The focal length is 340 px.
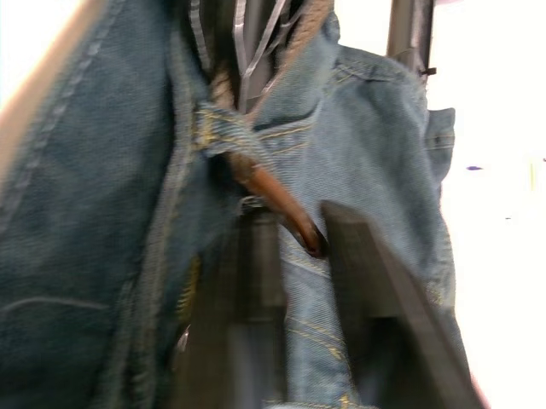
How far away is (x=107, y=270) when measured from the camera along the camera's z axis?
0.08 metres

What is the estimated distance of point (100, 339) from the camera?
80mm

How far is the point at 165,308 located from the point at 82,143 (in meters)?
0.05

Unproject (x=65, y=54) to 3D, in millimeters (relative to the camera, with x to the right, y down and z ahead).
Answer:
(-51, -36, 81)

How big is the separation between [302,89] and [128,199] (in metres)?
0.09

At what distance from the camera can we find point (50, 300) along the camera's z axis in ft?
0.24

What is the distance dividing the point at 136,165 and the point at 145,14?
0.04 meters

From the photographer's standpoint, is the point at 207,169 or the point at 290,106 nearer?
the point at 207,169

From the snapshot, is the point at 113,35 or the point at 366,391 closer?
the point at 366,391

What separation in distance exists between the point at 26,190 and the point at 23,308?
25mm

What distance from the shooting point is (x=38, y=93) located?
0.08 metres

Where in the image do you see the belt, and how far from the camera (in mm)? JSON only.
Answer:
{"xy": [287, 213], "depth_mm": 83}

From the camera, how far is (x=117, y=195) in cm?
8.5

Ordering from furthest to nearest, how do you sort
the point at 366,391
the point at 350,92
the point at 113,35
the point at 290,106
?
the point at 350,92
the point at 290,106
the point at 113,35
the point at 366,391

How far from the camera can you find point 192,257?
0.299 feet

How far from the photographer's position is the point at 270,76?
10.8cm

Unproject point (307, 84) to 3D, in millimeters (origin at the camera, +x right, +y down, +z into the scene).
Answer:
(15, -51, 146)

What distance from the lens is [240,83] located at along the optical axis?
100mm
